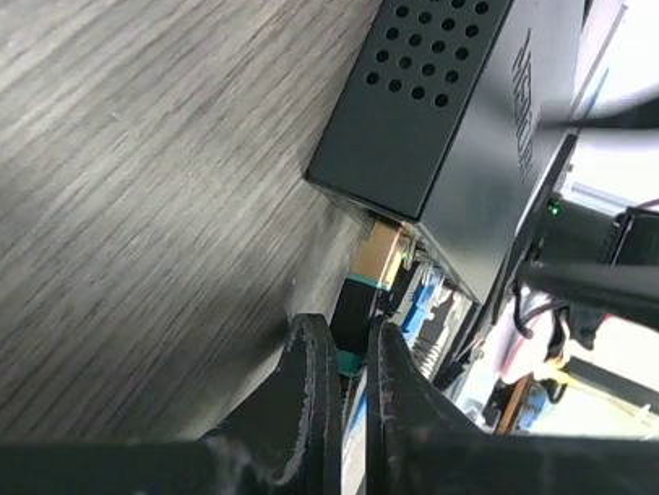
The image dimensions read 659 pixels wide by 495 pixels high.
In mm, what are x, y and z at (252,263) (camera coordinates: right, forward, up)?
(-14, 122, -3)

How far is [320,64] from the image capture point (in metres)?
0.116

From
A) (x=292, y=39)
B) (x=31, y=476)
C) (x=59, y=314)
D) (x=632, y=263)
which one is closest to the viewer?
(x=31, y=476)

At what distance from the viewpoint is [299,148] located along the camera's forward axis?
121 mm

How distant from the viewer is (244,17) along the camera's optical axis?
0.299 feet

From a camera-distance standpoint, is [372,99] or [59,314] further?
[372,99]

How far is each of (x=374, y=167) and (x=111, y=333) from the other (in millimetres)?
57

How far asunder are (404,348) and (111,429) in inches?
2.04

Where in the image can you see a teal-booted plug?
(366, 278)

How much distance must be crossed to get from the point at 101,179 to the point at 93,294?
1.6 centimetres

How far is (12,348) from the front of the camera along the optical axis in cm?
7.5

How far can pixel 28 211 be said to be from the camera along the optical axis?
7.0 cm

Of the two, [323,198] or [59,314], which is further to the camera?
[323,198]

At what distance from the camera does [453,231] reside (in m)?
0.152

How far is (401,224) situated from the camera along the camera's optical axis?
0.134 meters

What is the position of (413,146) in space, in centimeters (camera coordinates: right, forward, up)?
(1.6, 12.1, 1.9)

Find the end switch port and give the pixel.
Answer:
(370, 215)

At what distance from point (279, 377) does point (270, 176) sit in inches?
1.40

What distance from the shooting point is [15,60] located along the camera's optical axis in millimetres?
62
